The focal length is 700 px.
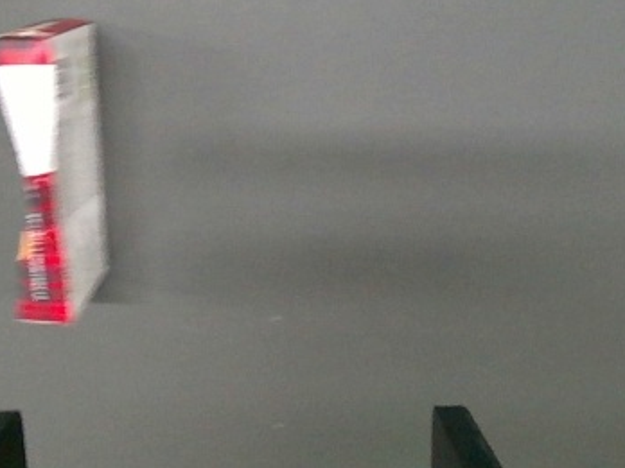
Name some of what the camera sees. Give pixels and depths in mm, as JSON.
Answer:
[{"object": "red cookie box", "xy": [56, 171], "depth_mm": 479}]

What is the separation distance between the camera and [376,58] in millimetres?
535

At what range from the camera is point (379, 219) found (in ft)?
1.921

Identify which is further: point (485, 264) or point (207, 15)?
point (485, 264)

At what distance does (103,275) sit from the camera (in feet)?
1.957

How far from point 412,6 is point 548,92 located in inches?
4.97

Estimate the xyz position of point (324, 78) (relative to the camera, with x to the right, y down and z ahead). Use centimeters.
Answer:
(0.9, -12.3, 54.1)

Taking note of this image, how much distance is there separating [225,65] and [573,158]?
0.941 feet

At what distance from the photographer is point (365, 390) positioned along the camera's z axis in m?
0.649

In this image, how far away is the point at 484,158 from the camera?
0.564 metres

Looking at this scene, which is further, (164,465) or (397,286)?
(164,465)

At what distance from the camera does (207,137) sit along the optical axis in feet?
1.837

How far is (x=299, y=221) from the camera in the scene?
58.7 cm

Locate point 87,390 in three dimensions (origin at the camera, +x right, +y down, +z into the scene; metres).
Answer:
(-0.212, 0.146, 0.653)

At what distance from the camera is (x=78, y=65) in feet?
1.637

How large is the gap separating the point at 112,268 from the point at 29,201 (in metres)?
0.144

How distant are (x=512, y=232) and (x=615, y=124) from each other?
116 mm
